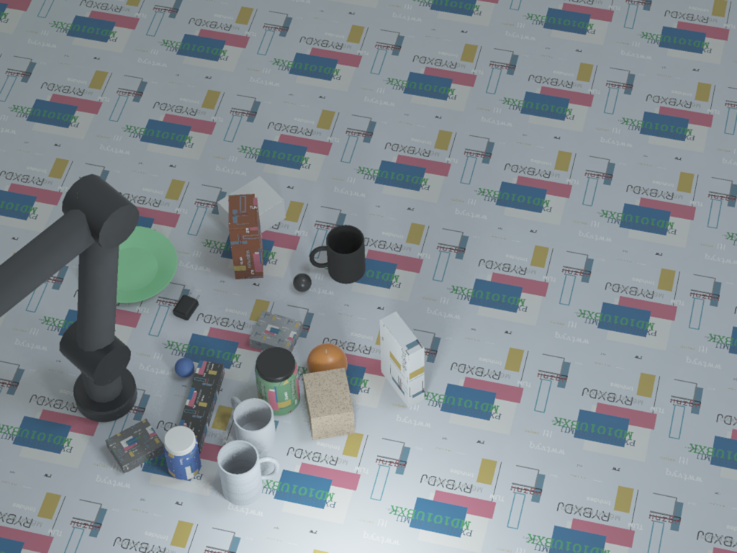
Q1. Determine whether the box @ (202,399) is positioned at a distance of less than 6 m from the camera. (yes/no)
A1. Yes.

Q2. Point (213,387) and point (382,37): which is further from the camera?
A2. Point (382,37).

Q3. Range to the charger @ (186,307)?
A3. Approximately 3.84 m.

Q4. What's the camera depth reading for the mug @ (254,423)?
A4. Approximately 3.69 m.

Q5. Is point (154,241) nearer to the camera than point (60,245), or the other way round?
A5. Point (60,245).

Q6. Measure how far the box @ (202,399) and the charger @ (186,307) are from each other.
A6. Approximately 0.24 m.

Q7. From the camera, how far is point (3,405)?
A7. Approximately 3.74 m.

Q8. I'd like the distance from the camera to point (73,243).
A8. Approximately 3.31 m.

